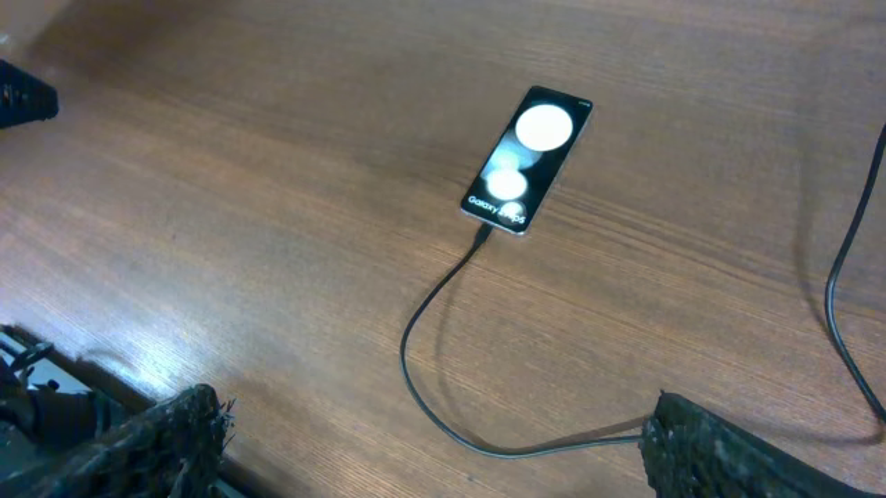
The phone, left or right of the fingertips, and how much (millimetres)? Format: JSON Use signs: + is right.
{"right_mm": 66}
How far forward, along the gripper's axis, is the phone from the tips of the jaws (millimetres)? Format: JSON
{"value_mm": 357}
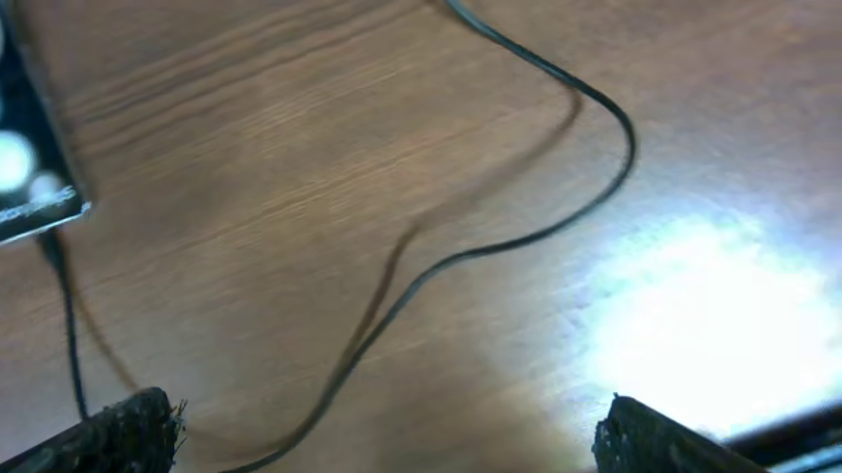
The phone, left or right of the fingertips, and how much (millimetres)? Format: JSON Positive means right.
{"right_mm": -230}
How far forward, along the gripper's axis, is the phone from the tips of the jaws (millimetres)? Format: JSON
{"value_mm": 194}
